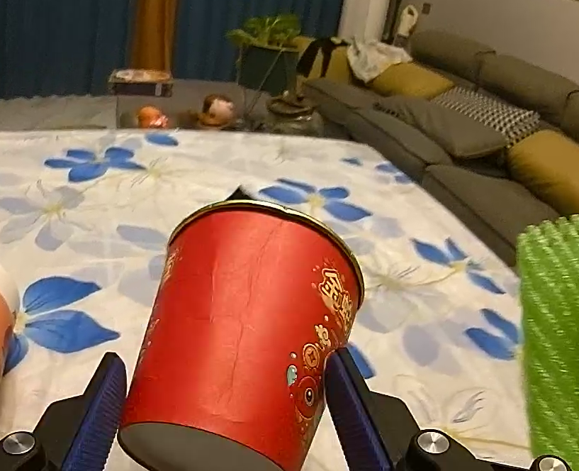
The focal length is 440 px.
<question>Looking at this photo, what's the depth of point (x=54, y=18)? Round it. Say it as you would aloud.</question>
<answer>two hundred forty-three centimetres</answer>
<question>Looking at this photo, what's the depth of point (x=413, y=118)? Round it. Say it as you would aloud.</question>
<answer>one hundred ninety-six centimetres</answer>
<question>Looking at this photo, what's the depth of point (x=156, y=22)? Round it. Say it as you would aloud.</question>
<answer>two hundred seventy-seven centimetres</answer>
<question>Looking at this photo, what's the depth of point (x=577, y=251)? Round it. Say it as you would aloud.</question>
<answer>thirteen centimetres</answer>
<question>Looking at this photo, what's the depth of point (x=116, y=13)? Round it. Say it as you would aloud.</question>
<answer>two hundred sixty-one centimetres</answer>
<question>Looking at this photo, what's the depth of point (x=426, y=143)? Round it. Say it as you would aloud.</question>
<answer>one hundred seventy-eight centimetres</answer>
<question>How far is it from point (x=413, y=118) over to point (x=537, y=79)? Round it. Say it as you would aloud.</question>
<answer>seventy-seven centimetres</answer>
